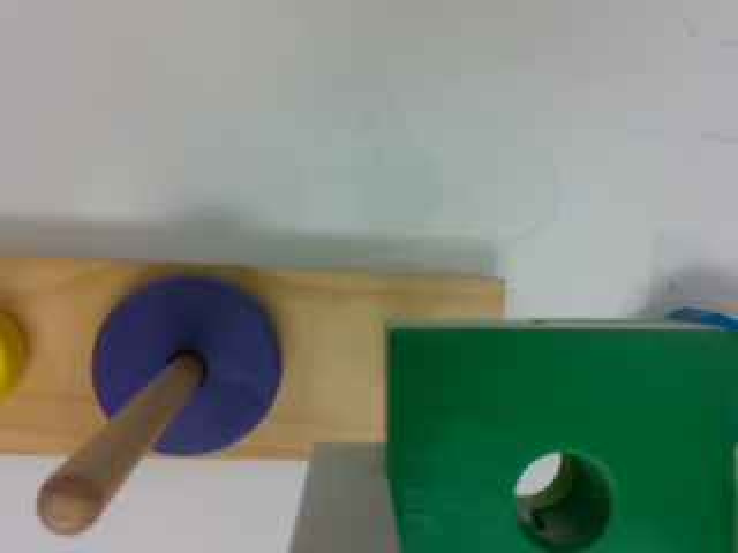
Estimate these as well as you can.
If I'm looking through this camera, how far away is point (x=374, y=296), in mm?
315mm.

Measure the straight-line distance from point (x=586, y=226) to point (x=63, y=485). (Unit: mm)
264mm.

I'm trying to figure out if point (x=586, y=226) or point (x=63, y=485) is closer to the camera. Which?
Point (x=63, y=485).

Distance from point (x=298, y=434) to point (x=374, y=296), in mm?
71mm.

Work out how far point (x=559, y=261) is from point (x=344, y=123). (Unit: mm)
122mm.

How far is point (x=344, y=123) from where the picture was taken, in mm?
330mm.

